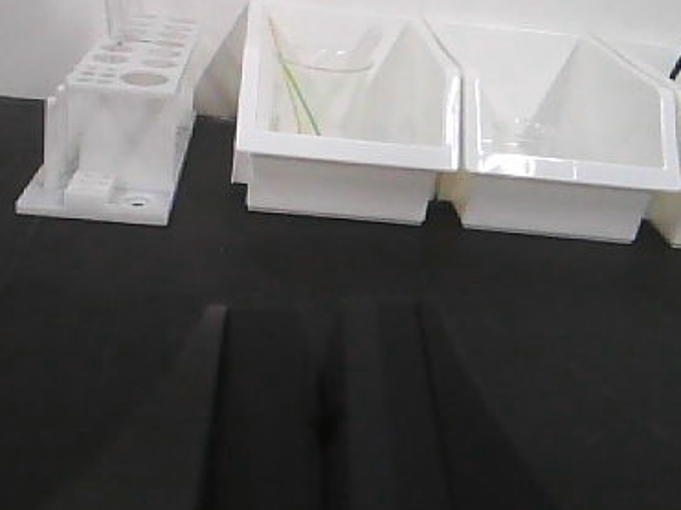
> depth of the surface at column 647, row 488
approximately 43.4 cm
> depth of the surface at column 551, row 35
approximately 81.0 cm
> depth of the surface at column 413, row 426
approximately 9.1 cm
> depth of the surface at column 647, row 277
approximately 63.0 cm
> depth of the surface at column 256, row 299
approximately 53.5 cm
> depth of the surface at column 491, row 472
approximately 8.6 cm
